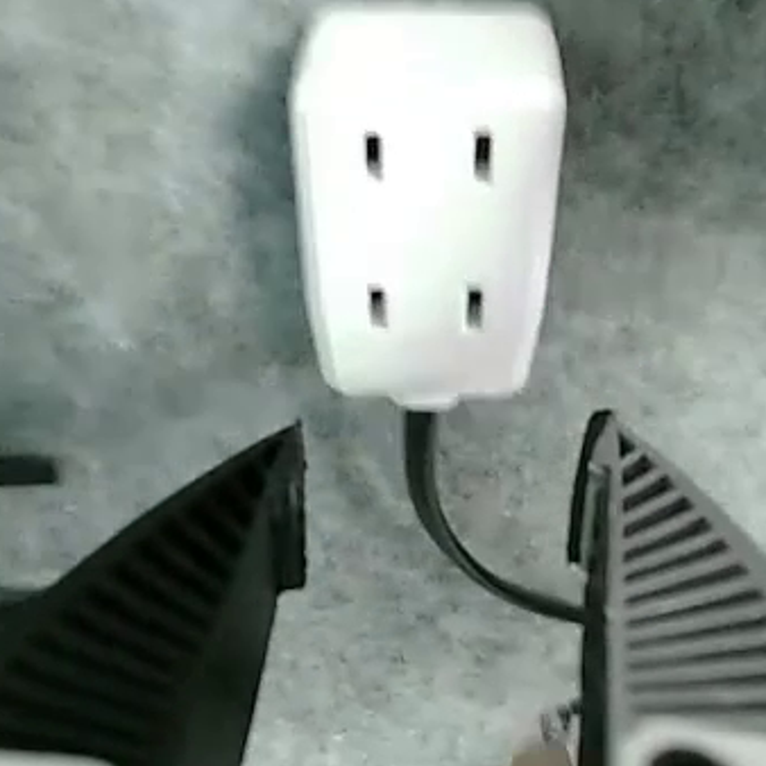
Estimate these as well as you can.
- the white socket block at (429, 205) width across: 1.2 inches
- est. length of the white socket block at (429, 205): 2.1 inches
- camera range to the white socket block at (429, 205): 4.7 inches
